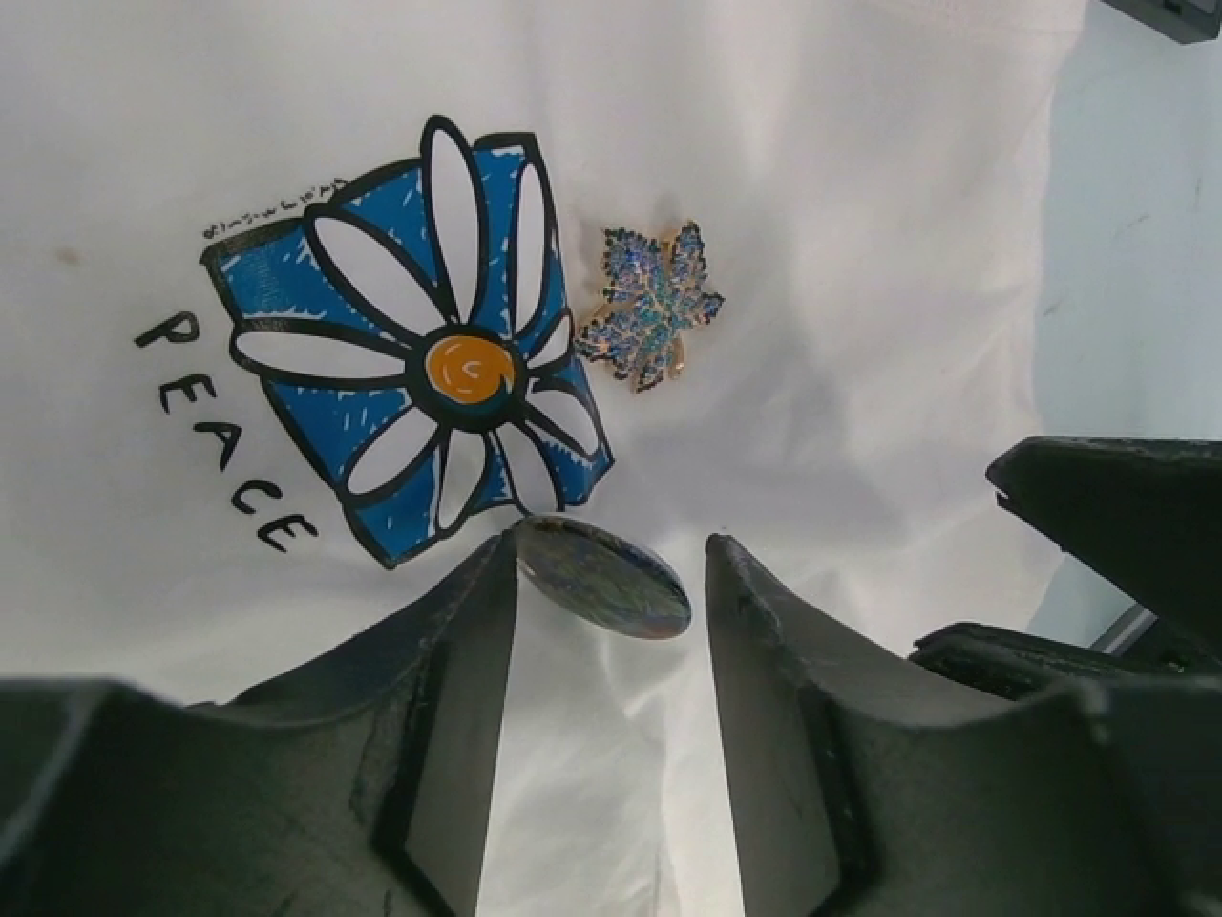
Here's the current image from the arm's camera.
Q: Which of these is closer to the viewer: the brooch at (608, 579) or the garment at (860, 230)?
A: brooch
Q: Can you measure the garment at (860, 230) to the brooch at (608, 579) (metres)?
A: 0.115
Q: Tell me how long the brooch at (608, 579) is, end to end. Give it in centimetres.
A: 4.1
